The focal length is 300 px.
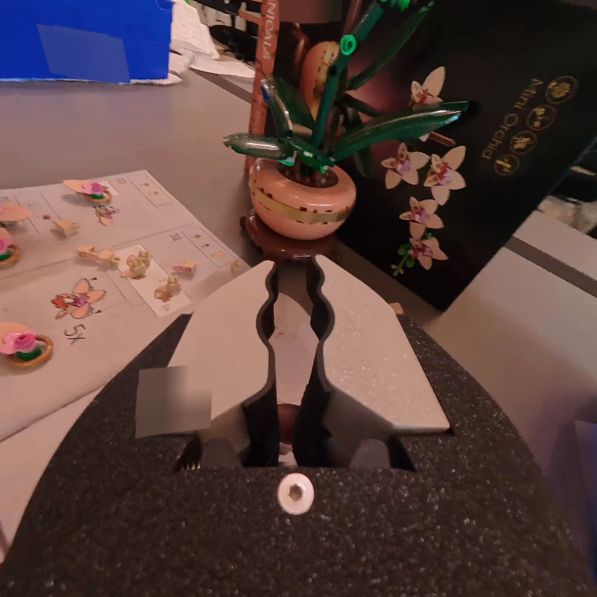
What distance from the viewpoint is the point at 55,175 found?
10.32 inches

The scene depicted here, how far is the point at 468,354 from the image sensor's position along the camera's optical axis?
0.763 feet

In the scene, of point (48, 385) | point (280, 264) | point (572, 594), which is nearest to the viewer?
point (572, 594)

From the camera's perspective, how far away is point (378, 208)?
0.251m

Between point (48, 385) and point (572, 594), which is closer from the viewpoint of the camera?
point (572, 594)

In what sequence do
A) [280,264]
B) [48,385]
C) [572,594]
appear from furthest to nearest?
[280,264] > [48,385] > [572,594]

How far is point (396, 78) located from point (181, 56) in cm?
59.3

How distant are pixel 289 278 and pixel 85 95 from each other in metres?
0.402

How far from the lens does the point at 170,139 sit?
359 millimetres

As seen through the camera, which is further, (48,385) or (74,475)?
(48,385)

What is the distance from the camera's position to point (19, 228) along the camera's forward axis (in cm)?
21.3

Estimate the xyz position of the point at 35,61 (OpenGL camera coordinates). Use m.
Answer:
(-0.330, 0.300, -0.365)

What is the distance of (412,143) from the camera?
0.210 metres

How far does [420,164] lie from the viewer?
0.695 ft

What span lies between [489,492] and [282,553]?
3.8 cm

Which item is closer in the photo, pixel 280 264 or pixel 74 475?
pixel 74 475

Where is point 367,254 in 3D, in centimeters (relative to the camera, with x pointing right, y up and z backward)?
(6.6, 4.2, -28.1)

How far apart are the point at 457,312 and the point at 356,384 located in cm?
22.7

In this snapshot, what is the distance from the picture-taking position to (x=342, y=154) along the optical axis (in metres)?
0.193

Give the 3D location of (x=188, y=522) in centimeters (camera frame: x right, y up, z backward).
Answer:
(-1.7, -3.4, -4.7)

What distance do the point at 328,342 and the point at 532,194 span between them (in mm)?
180

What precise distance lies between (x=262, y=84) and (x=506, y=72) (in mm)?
171

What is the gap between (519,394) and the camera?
21.7 centimetres
